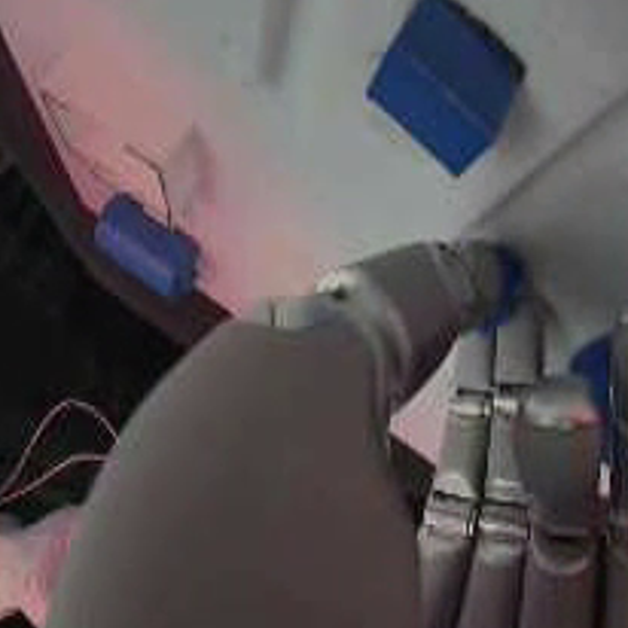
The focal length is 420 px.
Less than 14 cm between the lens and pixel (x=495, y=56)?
yes
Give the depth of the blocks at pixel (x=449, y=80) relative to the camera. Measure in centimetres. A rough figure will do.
approximately 6 cm
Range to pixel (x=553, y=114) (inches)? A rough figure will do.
approximately 3 in
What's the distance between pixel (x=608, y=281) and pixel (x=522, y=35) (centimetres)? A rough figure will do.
approximately 6 cm
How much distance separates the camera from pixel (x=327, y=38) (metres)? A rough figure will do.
approximately 0.09 m
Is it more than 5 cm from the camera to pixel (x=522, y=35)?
yes
